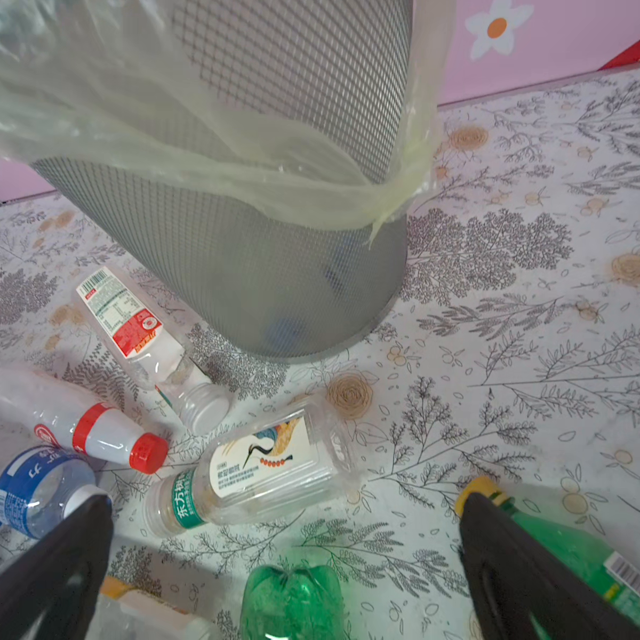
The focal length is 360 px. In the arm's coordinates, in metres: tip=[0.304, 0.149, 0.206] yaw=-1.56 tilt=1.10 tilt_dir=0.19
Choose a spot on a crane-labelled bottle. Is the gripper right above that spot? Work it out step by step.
Crane-labelled bottle: at (256, 471)
Going straight down, the gripper lands at: (373, 553)
Offset right in the image ≈ -0.062 m
Offset up in the image ≈ 0.042 m
Image right, in the arm's axes = (cos(yaw), sin(yaw)) = (cos(-1.56), sin(-1.56)) = (0.011, -1.000)
Image up, in the arm's axes = (-sin(yaw), cos(yaw)) = (1.000, 0.011)
Move = offset right * image right + offset up * image up = -0.062 * (0.011, -1.000) + 0.042 * (1.000, 0.011) = (0.041, 0.062) m
Goal = tip + move = (0.304, 0.149) + (0.041, 0.062) = (0.345, 0.211) m
Distance to move = sqrt(0.041^2 + 0.062^2) = 0.074 m
Lined up (within 0.02 m)? 0.074 >= 0.02, so no
